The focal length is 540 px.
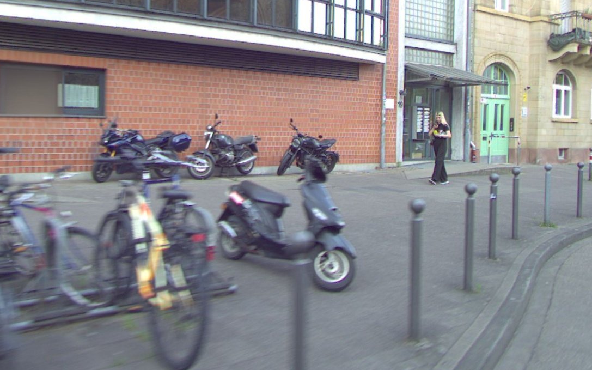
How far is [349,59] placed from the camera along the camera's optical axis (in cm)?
1582

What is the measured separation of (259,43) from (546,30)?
1391 centimetres

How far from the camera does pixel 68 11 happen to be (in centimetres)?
959

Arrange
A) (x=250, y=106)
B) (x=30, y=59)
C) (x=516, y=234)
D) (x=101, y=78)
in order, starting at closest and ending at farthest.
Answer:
(x=516, y=234) → (x=30, y=59) → (x=101, y=78) → (x=250, y=106)

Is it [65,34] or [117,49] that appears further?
[117,49]

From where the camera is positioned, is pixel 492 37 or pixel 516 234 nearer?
pixel 516 234

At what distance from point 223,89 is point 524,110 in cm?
1377

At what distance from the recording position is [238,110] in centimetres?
1337

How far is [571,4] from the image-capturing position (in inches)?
926

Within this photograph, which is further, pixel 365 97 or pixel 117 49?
pixel 365 97

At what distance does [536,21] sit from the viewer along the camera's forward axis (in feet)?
72.7

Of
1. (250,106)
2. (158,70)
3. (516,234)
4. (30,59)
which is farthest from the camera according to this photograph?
(250,106)

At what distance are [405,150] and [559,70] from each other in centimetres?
683

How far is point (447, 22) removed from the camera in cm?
1934

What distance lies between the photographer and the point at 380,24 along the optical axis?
1623 centimetres

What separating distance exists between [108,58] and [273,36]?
13.0 feet

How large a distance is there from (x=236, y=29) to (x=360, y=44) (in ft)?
14.6

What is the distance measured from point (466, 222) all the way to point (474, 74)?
9939mm

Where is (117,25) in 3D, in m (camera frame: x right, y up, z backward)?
(-3.58, 3.09, -10.32)

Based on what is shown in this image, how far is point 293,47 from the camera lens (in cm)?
1360

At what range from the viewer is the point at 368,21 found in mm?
16820

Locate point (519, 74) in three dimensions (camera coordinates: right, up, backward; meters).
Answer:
(8.32, 4.06, -21.93)

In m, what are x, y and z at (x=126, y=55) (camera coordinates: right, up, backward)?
(-3.69, 2.72, -11.27)
